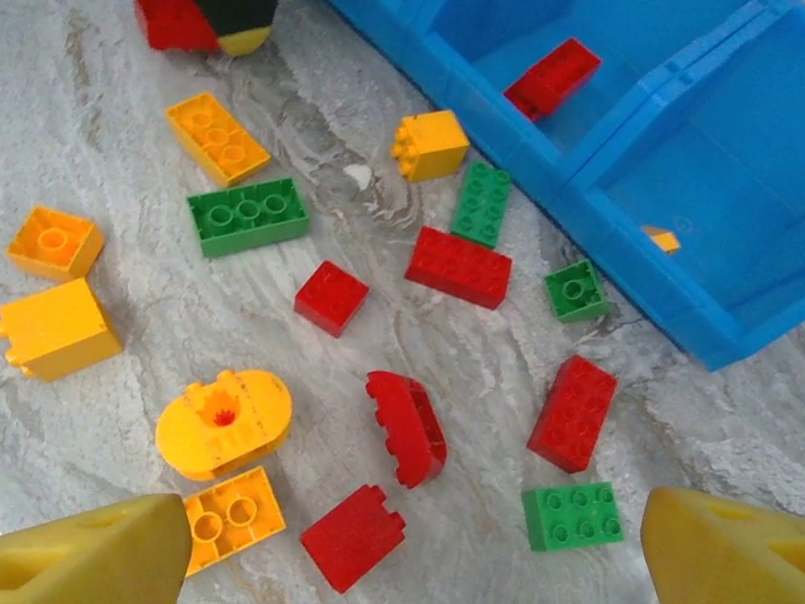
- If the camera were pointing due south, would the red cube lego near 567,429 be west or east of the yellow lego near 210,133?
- west
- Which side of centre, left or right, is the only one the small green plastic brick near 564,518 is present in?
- right
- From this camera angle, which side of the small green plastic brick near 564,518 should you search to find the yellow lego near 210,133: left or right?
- left
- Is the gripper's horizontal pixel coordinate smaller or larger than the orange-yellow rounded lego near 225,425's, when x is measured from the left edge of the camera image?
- larger
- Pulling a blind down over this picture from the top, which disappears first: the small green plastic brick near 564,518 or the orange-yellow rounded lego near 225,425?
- the orange-yellow rounded lego
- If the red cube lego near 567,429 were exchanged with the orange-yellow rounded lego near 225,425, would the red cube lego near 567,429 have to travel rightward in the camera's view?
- no
